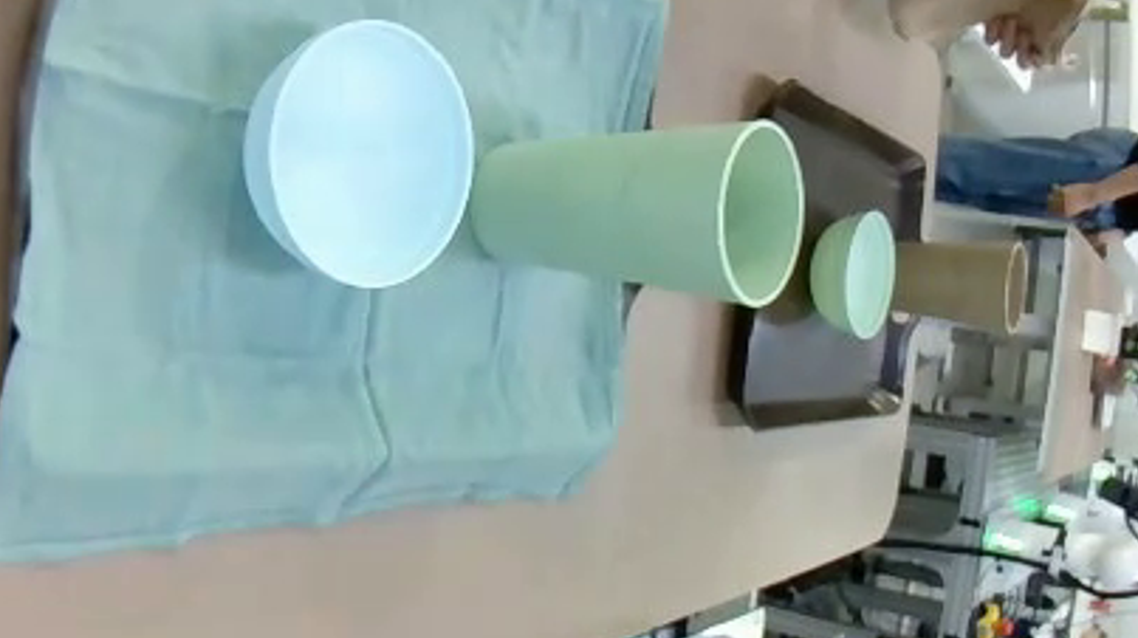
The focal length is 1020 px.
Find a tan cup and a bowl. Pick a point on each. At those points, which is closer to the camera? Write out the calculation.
Tan cup: pixel (958, 280), depth ≈ 92.6 cm
Bowl: pixel (357, 153), depth ≈ 44.5 cm
Compare the depths: 44.5 < 92.6
Closer to the camera: bowl
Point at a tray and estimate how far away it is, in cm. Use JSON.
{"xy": [803, 371], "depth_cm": 94.6}
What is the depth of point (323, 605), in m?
0.548
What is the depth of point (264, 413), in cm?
46.0
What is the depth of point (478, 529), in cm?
65.7
